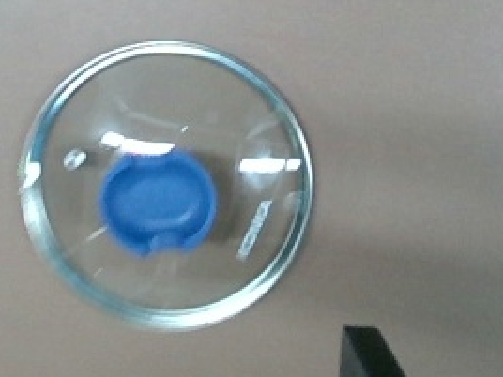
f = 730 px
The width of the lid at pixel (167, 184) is 17.4 cm.
